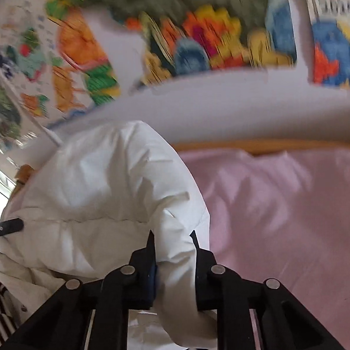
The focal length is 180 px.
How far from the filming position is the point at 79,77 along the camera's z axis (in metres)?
0.245

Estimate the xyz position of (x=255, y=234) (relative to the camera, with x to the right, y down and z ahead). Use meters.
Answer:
(0.096, 0.069, 0.190)

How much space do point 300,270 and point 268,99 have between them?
231 millimetres

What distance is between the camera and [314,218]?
0.525ft

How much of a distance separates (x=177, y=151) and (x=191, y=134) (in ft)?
0.152

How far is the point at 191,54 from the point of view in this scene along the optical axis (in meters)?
0.203

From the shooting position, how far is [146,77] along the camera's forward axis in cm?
24.5

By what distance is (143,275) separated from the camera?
73 mm

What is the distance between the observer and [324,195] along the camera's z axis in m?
0.164

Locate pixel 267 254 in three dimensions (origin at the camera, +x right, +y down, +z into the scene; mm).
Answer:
(106, 88, 171)

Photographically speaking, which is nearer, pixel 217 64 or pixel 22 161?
pixel 217 64

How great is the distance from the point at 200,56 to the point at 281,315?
266 millimetres

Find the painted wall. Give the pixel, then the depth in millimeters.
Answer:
[204, 43], 187 millimeters

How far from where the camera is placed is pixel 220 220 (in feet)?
0.719

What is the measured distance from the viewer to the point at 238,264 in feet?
0.595

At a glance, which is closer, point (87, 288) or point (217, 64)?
point (87, 288)

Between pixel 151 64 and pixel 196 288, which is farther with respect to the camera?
pixel 151 64

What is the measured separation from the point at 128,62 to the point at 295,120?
27.3 cm
